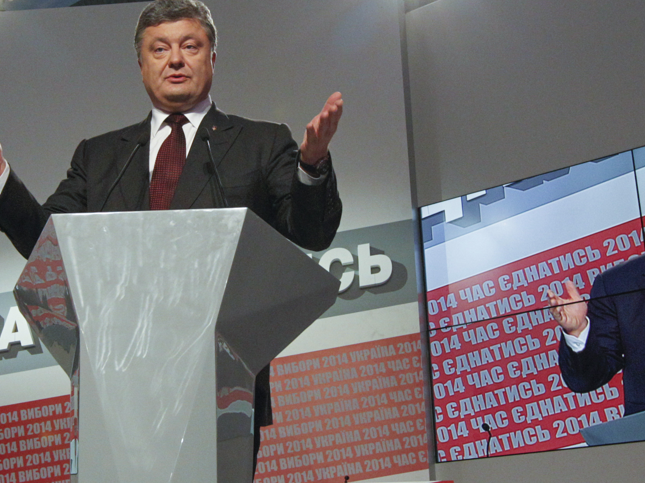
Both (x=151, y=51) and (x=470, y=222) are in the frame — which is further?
(x=470, y=222)

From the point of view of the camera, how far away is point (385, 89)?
5033mm

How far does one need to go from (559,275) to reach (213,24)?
3099 millimetres

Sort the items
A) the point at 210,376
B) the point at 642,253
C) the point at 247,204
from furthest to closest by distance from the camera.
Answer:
the point at 642,253
the point at 247,204
the point at 210,376

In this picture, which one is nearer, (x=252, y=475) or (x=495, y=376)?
(x=252, y=475)

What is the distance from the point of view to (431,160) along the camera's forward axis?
5172 millimetres

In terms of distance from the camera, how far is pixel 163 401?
3.82ft

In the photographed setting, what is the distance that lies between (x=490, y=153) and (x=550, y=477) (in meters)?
1.52

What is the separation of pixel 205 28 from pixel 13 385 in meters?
3.30

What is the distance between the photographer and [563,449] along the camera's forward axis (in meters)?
4.47

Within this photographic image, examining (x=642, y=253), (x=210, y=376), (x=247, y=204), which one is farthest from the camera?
(x=642, y=253)

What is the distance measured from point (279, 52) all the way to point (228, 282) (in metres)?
4.08

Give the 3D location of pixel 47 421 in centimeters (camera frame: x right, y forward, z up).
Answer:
(-127, 469, -84)

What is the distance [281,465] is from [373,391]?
522 mm

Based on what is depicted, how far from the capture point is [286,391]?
15.1ft

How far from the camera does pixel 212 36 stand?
1.86 metres

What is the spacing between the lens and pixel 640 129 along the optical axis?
4542 millimetres

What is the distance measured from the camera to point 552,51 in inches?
193

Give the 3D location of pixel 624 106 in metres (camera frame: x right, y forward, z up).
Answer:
(1.33, 4.61, 0.60)

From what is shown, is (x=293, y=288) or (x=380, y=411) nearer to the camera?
(x=293, y=288)

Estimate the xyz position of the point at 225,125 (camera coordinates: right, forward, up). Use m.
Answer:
(-0.17, 1.81, 0.21)

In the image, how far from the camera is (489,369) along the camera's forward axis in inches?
186

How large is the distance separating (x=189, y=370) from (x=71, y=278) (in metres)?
0.18
